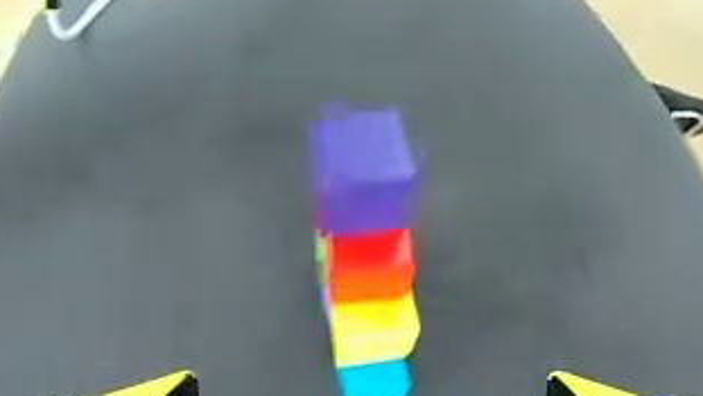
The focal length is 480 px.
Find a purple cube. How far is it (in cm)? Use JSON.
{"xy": [362, 166], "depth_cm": 14.6}
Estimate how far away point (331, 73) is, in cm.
38.6
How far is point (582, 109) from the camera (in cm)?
38.8
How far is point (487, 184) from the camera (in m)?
0.332
